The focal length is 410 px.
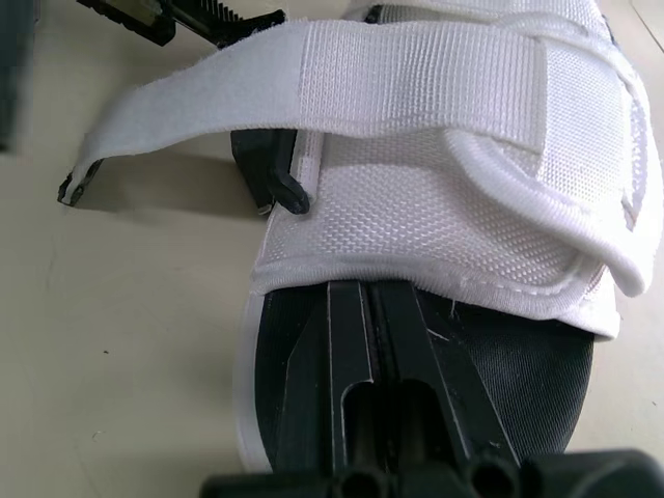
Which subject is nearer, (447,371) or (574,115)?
(447,371)

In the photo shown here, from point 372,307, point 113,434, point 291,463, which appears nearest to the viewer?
point 291,463

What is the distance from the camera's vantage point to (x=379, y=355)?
6.5 cm

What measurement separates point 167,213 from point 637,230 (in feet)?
0.426

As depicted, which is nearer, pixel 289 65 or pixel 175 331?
pixel 289 65

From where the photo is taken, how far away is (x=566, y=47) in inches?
3.46

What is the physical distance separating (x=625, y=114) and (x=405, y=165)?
0.053 metres

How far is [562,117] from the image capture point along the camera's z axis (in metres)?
0.083

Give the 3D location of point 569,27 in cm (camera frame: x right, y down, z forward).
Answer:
(5.2, -4.9, 8.9)

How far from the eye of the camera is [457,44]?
0.081 metres

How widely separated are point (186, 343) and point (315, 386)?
6.9cm

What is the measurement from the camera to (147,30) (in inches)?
5.14

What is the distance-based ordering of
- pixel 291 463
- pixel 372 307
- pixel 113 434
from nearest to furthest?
1. pixel 291 463
2. pixel 372 307
3. pixel 113 434

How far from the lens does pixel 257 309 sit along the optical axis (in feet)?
0.316

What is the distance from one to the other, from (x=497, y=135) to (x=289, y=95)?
0.141 ft

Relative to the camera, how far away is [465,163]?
8.0 centimetres

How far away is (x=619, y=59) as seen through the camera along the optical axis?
0.309ft

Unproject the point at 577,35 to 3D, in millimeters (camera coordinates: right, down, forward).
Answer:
(54, -48, 89)

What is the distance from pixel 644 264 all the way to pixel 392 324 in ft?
0.203

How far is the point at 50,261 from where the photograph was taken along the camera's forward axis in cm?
11.8

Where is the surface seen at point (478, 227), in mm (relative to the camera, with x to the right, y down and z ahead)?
(29, -5, 83)

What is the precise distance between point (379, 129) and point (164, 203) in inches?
3.28
